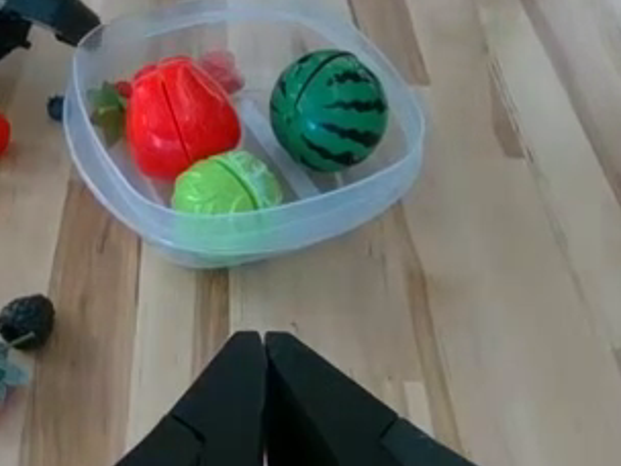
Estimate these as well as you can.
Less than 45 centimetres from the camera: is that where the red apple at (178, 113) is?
yes

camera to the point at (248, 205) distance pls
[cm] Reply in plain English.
29.8 centimetres from the camera.

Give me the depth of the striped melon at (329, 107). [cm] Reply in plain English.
The depth is 32.5 centimetres.

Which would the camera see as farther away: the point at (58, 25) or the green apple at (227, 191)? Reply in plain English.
My answer is the point at (58, 25).

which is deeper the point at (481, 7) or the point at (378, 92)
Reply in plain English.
the point at (481, 7)

